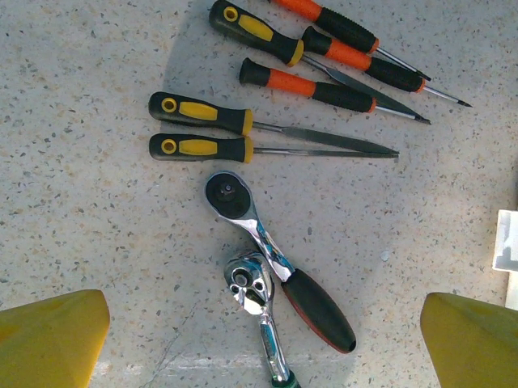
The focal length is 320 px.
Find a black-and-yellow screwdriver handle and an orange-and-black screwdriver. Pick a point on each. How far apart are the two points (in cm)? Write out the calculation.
Black-and-yellow screwdriver handle: at (229, 19), depth ≈ 18.3 cm
Orange-and-black screwdriver: at (329, 20), depth ≈ 20.4 cm
Gap across the image ≈ 6.5 cm
Depth gap = 20.4 - 18.3 = 2.1 cm
Total distance = √(gap across the image² + depth gap²) = √(6.5² + 2.1²) = 6.8 cm
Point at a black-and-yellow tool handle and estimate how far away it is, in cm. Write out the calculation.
Location: (182, 147)
Edges: (149, 146), (252, 149)
Span in the image = √((252 - 149)² + (149 - 146)²) = 103 px
Real span ≈ 6.1 cm
Distance from the camera = focal length × real span / span in the image = 320 × 6.1 / 103 = 19.0 cm
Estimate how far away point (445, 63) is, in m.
0.24
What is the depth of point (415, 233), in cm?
23.9
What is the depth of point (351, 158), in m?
0.22
